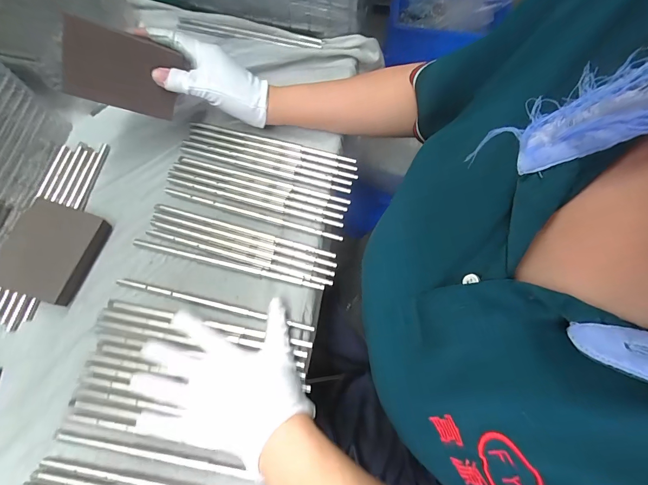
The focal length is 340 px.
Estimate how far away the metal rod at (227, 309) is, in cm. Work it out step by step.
Edge pixels: (118, 280), (314, 330)
Actual span ≈ 20.7 cm
Span in the image = √((314 - 118)² + (330 - 280)²) = 202 px
Depth = focal length × actual span / span in the image = 340 × 20.7 / 202 = 34.8 cm
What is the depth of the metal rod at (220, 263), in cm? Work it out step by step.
Edge pixels: (134, 242), (326, 284)
Actual span ≈ 21.1 cm
Span in the image = √((326 - 134)² + (284 - 242)²) = 197 px
Depth = focal length × actual span / span in the image = 340 × 21.1 / 197 = 36.4 cm
